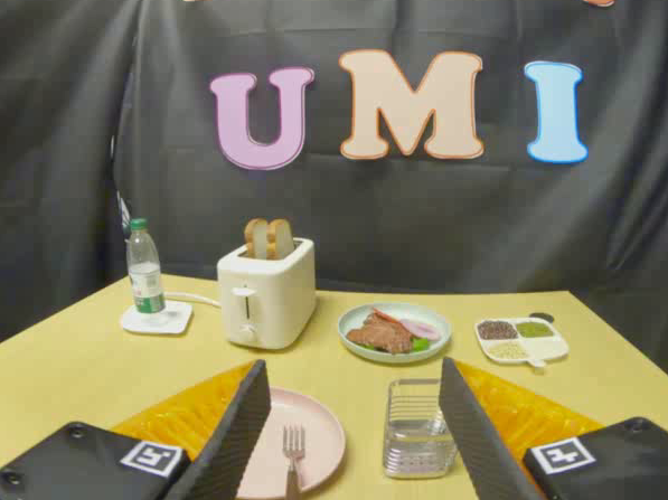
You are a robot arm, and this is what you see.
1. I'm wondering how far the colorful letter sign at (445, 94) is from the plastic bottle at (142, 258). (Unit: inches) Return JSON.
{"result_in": 30.7}
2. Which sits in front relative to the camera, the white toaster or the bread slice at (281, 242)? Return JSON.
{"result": "white toaster"}
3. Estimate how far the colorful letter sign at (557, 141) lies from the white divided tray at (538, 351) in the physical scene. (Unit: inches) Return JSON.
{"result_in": 23.3}
